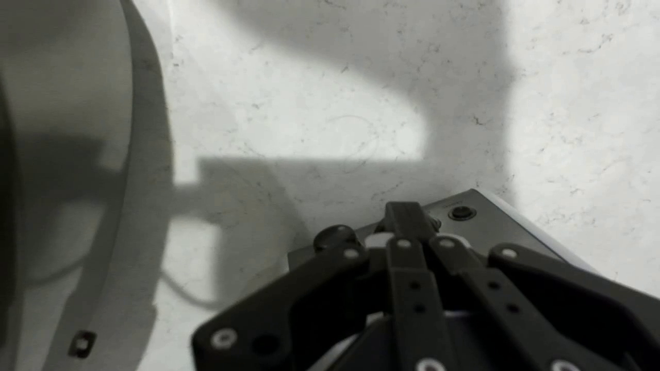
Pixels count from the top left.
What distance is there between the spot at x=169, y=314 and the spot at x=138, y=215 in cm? 8.2 centimetres
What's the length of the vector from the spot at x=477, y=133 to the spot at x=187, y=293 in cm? 23.2 centimetres
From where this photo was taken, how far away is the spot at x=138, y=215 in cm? 23.9 centimetres
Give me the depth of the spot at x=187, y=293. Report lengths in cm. 26.9 centimetres
